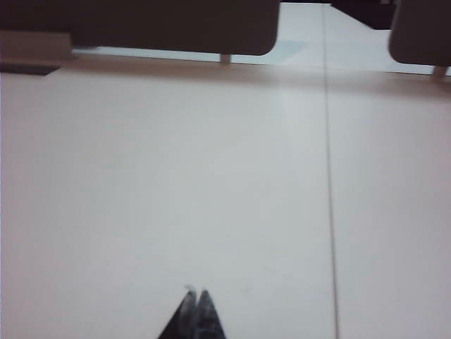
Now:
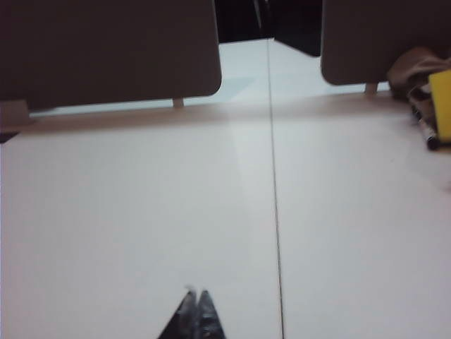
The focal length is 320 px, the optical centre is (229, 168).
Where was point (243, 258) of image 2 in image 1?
[291, 234]
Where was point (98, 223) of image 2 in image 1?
[139, 172]
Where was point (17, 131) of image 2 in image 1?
[57, 66]
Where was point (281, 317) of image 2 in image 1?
[332, 305]
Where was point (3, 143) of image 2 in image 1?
[43, 76]
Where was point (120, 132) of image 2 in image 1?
[163, 81]
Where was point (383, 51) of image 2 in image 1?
out of view
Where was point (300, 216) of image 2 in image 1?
[356, 200]
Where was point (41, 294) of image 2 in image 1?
[79, 236]
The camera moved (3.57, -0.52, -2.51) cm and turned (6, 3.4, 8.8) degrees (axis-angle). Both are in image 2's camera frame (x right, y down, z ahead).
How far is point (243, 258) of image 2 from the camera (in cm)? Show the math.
Same point in image 1: (291, 234)
Lens distortion: small
Corrected for the turn = (291, 234) rotated by (-6, -3.4, -8.8) degrees = (285, 260)
Shift in x = 285 - 243 = 42 px
Pixels from centre = 285 - 229 = 56 px
Depth = (focal length * move right - pixels from centre * move ahead) / shift = (320 * 3.57 - 56 * (-2.51)) / 42 = (1142.4 - (-140.56)) / 42 = 1282.96 / 42 = 30.5 cm
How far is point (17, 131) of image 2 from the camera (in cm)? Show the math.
Same point in image 1: (57, 66)
Lens distortion: small
Corrected for the turn = (57, 66) rotated by (-6, -3.4, -8.8) degrees = (25, 128)
Shift in x = 25 - 17 = 8 px, too small to triangulate
Estimated depth ≈ 67.1 cm
